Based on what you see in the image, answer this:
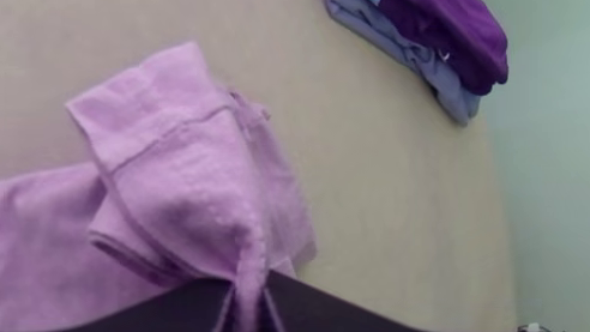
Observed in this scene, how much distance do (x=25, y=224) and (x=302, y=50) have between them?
0.27m

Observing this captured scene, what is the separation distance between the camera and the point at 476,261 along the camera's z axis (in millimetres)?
562

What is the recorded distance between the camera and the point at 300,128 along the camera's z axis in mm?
345

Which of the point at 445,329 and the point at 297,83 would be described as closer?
the point at 297,83

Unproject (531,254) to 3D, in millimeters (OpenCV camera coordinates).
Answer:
(1087, 392, 1630)

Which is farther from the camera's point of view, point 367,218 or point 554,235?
point 554,235

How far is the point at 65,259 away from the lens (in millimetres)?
191

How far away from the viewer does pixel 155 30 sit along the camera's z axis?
0.870 feet

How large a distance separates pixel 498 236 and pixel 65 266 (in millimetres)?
651

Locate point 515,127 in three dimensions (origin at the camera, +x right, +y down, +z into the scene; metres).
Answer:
(0.969, -0.166, 1.626)

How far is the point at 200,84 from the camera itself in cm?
11.3

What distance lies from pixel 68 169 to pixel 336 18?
299mm

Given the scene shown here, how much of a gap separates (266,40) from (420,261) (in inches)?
11.58

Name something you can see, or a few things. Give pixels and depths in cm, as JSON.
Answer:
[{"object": "t-shirt", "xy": [176, 163], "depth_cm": 10.2}]

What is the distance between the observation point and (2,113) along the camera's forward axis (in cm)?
18.9

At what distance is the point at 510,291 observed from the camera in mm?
669

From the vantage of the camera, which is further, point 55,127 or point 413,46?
point 413,46

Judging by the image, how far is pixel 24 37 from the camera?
0.20m
